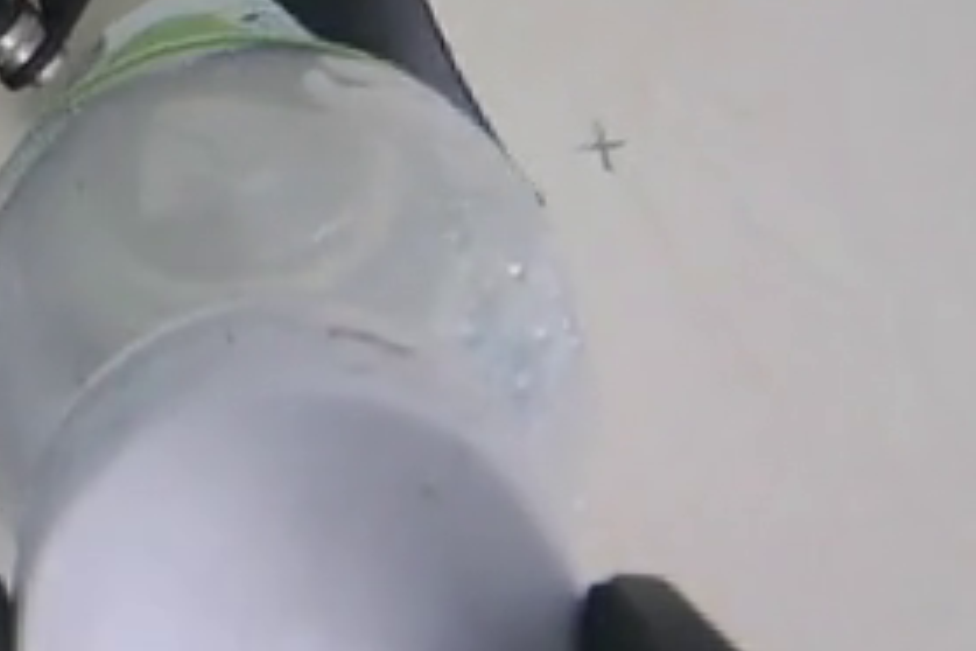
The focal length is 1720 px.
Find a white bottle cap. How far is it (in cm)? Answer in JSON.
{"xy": [302, 593], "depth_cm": 11.7}
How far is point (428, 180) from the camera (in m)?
0.16
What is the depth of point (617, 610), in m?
0.11
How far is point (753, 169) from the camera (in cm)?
34.7
